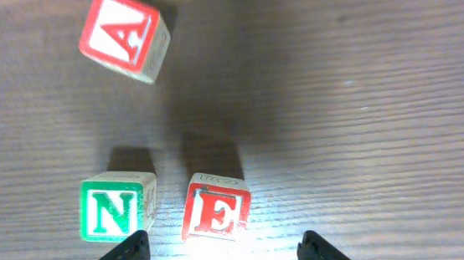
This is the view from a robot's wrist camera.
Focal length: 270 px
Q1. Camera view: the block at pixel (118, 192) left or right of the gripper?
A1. Should be left.

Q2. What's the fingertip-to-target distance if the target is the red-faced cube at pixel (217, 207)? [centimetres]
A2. 3.4 cm, roughly.

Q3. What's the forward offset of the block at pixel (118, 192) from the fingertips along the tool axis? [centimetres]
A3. It's 3.4 cm.

